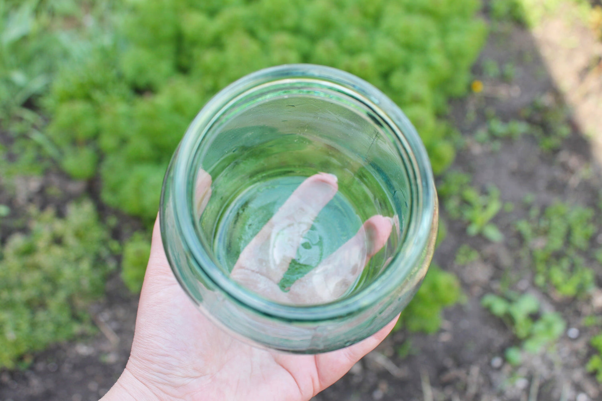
Q1. Please determine whether the spot at (249, 166) is closer to the camera than the jar rim.
Options: Yes | No
A1. No

Q2. How far is the jar rim @ (415, 203) from the spot at (249, 166)?
Options: 0.076 m | 0.036 m | 0.017 m
A2. 0.076 m

Q3. what depth is the spot at (243, 90) at
Options: 0.687 m | 0.393 m | 0.129 m | 0.225 m
A3. 0.225 m

Q4. Has the spot at (292, 100) got more than 0.097 m of space between it and the camera?
Options: Yes | No
A4. Yes

Q5. What's the distance to the spot at (226, 218) from the camera position?
Options: 0.256 m | 0.419 m | 0.156 m
A5. 0.256 m

